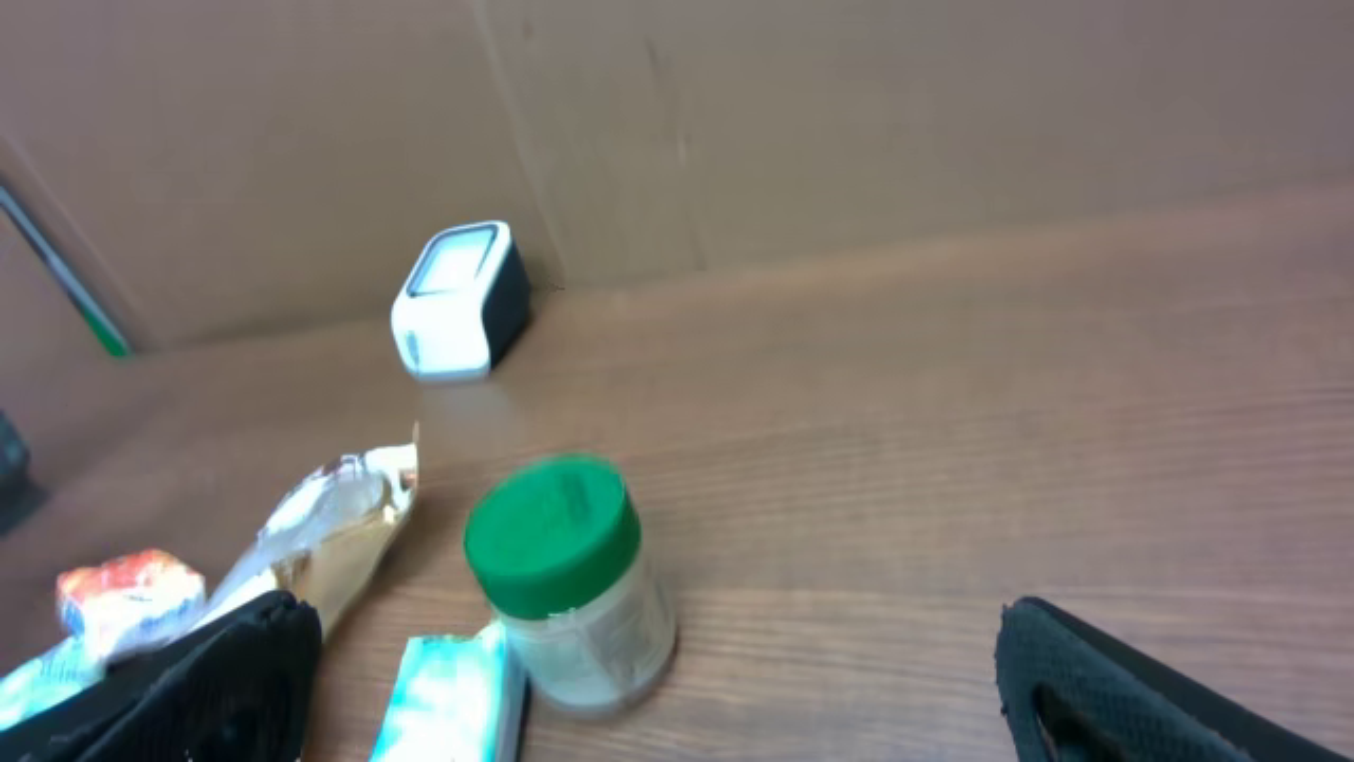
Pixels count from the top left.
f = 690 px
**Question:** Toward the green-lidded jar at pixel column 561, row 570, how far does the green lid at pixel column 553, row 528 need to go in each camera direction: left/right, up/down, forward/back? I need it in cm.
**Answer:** 0.6 to the right / 1.1 down / 1.6 back

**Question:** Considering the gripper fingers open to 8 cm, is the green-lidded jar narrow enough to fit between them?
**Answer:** yes

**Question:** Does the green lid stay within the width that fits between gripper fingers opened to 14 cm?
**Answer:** yes

